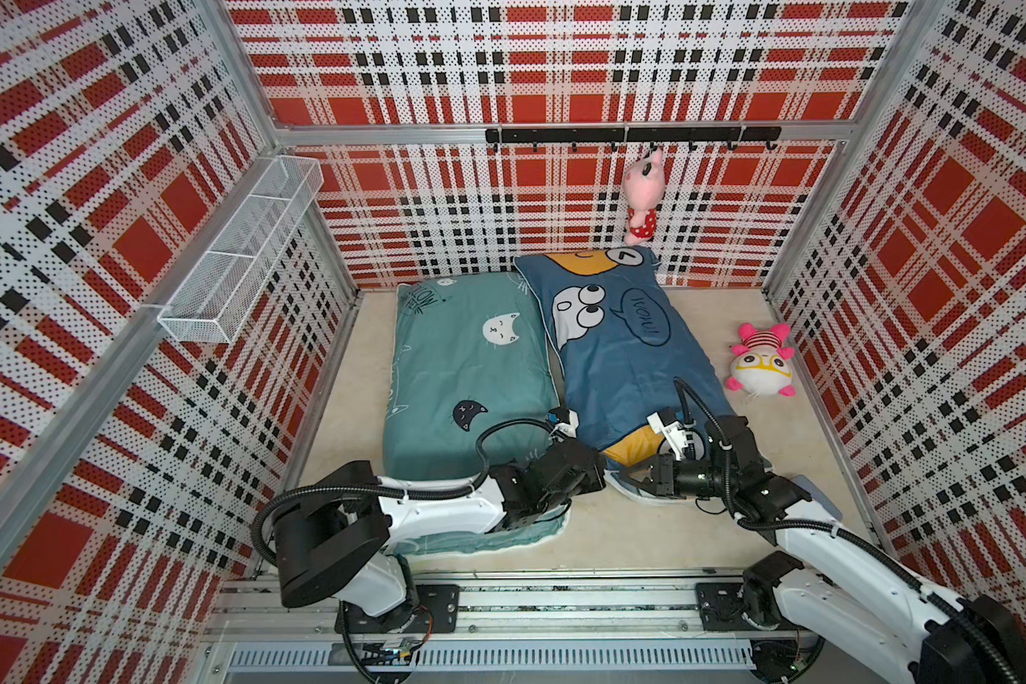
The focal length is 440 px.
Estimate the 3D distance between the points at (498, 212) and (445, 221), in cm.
13.7
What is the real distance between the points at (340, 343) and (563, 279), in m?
0.607
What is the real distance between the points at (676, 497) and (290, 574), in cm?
53.2
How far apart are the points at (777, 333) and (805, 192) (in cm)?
33.8
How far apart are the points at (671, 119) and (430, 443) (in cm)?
81.8
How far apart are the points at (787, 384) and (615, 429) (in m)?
0.433
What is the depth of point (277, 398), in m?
0.939
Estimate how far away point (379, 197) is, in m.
1.054
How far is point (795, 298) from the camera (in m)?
1.175
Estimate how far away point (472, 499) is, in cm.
54.7
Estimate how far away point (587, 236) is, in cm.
116.9
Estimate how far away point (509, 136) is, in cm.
90.1
